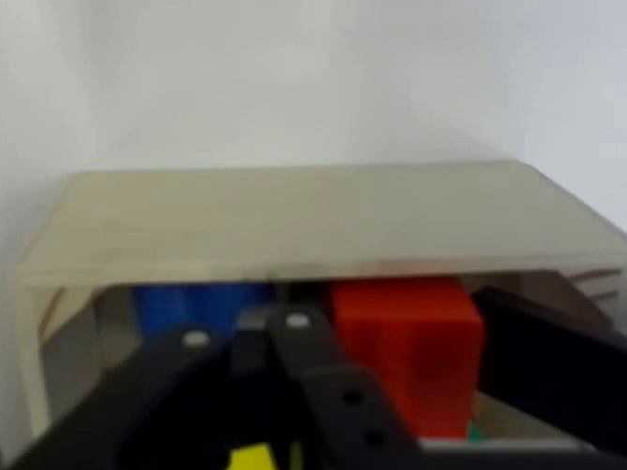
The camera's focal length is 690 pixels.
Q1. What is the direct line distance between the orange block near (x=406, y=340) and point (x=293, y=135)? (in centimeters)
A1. The distance is about 7.5 cm.

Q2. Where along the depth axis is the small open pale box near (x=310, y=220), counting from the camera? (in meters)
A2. Depth: 0.161 m.

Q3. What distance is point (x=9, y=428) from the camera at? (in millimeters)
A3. 215 mm.

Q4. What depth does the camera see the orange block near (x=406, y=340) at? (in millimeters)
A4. Roughly 137 mm from the viewpoint.

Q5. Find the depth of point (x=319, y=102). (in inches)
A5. It's roughly 7.4 in from the lens.

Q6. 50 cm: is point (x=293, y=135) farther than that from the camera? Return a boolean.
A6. False

